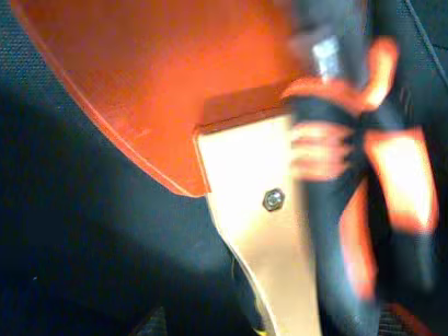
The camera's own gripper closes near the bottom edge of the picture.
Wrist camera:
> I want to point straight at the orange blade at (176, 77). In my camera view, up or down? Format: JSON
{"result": "up"}
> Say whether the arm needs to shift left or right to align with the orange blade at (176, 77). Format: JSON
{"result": "left"}
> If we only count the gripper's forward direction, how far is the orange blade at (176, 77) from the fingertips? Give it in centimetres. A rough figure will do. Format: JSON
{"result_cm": 3}
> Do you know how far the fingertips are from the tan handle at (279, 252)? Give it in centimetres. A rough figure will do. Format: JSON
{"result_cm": 3}
